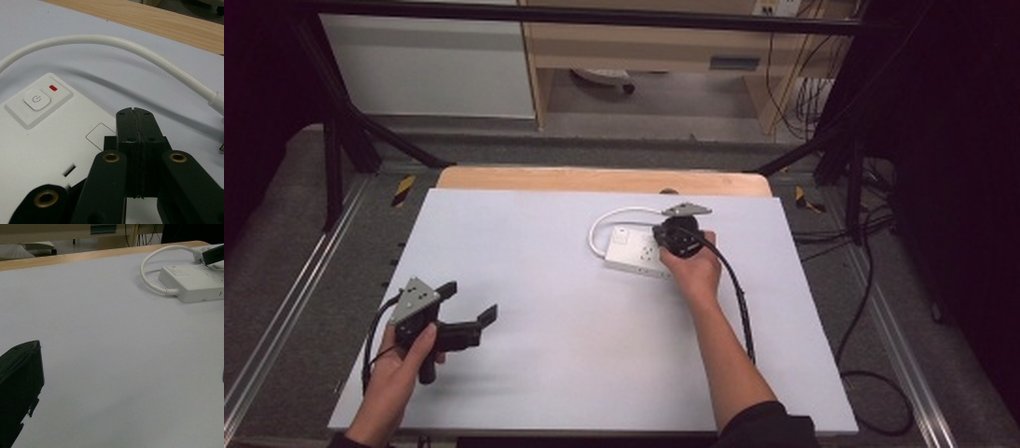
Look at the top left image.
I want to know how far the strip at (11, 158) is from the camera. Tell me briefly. Seen from the camera, the strip at (11, 158) lies at a depth of 11.2 cm.
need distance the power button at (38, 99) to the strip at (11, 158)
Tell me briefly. As the crow flies, the power button at (38, 99) to the strip at (11, 158) is 4.1 cm.
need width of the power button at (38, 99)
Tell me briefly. The power button at (38, 99) has a width of 1.3 cm.
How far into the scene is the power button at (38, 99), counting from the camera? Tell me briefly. Along the camera's viewing axis, the power button at (38, 99) is 13.4 cm out.
